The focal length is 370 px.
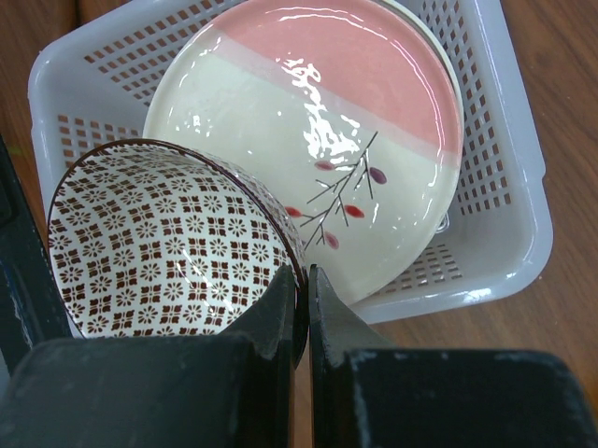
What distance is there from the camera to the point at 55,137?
305 millimetres

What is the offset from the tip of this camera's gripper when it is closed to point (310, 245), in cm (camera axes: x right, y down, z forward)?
(0.4, -0.8, 8.5)

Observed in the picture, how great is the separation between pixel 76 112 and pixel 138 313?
24.4cm

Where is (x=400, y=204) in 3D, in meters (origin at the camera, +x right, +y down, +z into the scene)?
(0.056, -0.015, 0.221)

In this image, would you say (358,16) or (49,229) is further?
(358,16)

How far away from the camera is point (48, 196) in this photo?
0.297 metres

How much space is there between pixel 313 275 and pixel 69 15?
47.5cm

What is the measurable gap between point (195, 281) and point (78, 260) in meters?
0.051

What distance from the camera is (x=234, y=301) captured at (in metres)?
0.180

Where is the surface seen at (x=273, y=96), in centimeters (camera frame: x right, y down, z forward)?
(-2.2, -8.8, 24.3)

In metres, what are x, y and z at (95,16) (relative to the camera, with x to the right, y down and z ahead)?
(-0.242, -0.245, 0.416)

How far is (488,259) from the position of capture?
223mm

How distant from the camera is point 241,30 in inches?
9.80

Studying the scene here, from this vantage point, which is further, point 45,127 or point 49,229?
point 45,127

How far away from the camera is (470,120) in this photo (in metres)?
0.241

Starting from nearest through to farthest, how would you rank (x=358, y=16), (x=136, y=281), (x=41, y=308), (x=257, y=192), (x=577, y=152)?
(x=257, y=192) → (x=136, y=281) → (x=358, y=16) → (x=577, y=152) → (x=41, y=308)

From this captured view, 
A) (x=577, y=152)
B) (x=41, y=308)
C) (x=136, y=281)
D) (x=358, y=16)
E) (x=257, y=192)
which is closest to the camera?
(x=257, y=192)

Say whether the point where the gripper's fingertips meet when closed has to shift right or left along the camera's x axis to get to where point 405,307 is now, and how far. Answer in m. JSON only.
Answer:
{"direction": "right", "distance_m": 0.060}

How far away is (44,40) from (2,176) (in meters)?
0.172

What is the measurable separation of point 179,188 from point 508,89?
18.6cm

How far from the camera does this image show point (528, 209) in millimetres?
204

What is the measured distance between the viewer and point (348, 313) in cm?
9.4

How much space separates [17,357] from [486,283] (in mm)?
523

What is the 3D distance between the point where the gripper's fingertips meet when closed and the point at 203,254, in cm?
5.9

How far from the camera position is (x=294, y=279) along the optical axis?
127mm

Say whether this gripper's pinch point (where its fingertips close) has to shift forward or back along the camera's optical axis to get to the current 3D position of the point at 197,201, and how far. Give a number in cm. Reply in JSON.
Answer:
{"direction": "forward", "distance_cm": 2.2}
